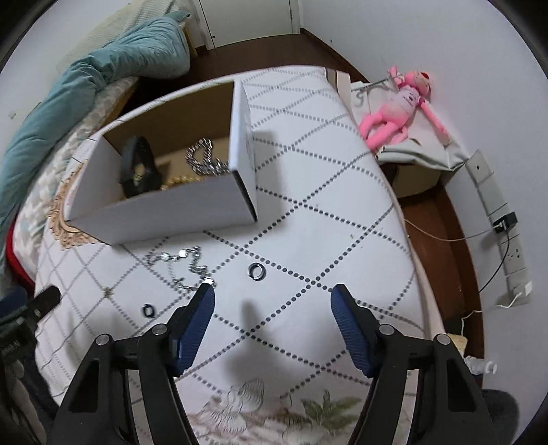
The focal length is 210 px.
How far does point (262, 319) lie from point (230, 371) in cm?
5.0

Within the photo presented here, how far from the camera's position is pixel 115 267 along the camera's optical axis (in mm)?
178

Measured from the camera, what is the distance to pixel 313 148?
0.650ft

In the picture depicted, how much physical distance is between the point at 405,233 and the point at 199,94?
23.3cm

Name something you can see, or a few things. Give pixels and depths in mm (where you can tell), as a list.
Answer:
- silver chain (204, 158)
- white cardboard box (164, 209): 137 mm
- dark ring (257, 271)
- pink plush toy (401, 109): 476 mm
- power strip (507, 240)
- thin silver necklace (184, 264)

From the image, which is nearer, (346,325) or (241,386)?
(346,325)

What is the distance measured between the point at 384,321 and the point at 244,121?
19.1 cm

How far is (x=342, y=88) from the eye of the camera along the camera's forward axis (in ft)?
0.962

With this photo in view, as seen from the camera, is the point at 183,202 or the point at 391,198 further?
the point at 391,198

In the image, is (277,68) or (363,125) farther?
(363,125)

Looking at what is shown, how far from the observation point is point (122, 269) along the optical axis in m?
0.176

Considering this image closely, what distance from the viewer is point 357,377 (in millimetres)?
121

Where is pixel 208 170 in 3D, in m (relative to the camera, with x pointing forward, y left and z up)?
(0.200, 0.064, 0.063)

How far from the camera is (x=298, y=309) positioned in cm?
14.7

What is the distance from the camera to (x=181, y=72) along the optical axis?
934 millimetres

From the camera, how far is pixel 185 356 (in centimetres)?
6.4

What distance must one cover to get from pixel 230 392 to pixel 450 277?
725mm

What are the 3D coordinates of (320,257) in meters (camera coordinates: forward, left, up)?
(0.158, -0.037, -0.019)
